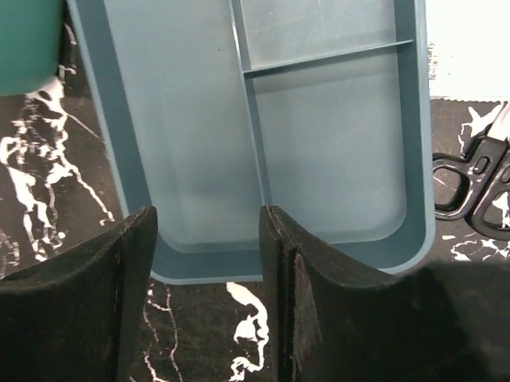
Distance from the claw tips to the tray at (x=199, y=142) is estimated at 6.1 centimeters.
